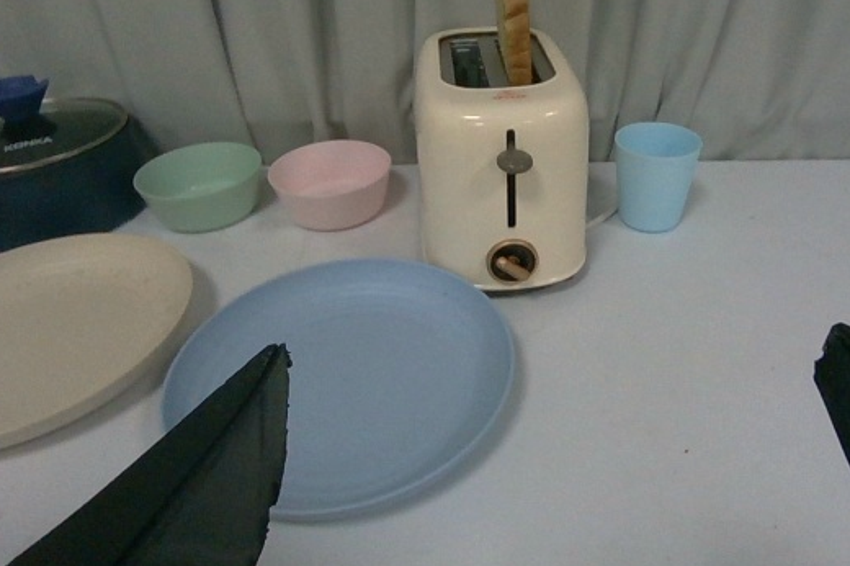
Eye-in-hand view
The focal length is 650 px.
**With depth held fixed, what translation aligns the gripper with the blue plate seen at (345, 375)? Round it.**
10 centimetres left / 26 centimetres down

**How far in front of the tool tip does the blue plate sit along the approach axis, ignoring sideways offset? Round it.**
25 centimetres

